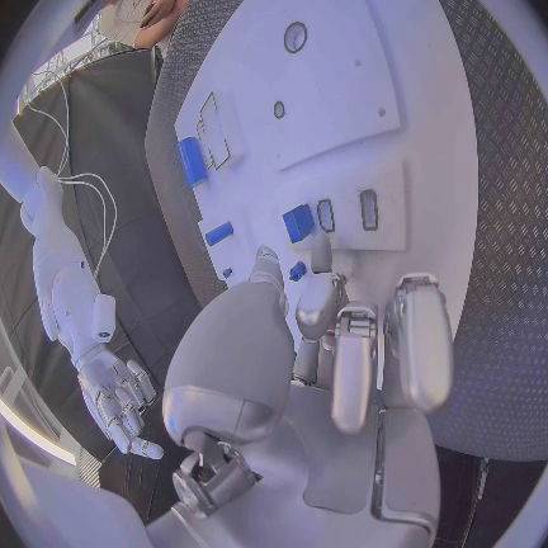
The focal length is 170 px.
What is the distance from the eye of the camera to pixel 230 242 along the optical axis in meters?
0.26

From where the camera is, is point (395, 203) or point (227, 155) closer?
point (395, 203)

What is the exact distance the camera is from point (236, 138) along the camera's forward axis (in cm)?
16.4

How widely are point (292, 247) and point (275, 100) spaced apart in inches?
4.59

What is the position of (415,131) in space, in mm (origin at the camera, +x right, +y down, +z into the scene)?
(84, -72, 69)

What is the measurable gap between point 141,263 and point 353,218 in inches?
44.18

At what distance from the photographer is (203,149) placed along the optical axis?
21.1cm

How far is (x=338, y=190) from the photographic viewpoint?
0.389 ft

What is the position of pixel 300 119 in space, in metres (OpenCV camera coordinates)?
(0.018, -0.096, 0.113)

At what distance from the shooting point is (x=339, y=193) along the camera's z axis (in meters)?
0.12

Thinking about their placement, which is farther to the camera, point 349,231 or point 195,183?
point 195,183

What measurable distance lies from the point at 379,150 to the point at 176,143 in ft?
1.21

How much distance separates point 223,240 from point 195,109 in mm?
171

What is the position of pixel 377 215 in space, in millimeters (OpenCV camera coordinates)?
(72, -34, 104)

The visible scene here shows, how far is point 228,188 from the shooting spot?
21.9cm

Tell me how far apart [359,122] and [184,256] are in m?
0.58

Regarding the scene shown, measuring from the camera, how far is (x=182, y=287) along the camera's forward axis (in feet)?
3.62

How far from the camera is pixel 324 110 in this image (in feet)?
0.32

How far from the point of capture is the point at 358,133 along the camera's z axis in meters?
0.09

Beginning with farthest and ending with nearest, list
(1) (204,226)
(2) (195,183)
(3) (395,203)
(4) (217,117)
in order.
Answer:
(1) (204,226)
(2) (195,183)
(4) (217,117)
(3) (395,203)

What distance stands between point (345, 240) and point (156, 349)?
52.28 inches

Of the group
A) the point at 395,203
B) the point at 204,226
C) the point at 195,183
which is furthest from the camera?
the point at 204,226

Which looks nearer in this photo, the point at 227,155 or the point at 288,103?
the point at 288,103
